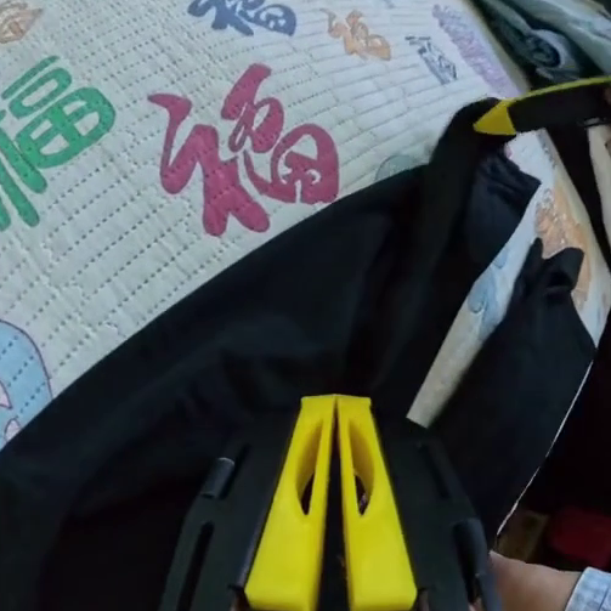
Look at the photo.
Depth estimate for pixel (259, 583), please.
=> 5.2 centimeters
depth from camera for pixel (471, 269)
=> 24.0 centimeters
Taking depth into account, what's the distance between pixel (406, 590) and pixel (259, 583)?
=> 3.0 centimeters
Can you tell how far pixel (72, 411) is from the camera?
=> 13.0 centimeters
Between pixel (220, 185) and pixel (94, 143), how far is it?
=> 7.3 centimeters
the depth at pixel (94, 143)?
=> 15.3 centimeters
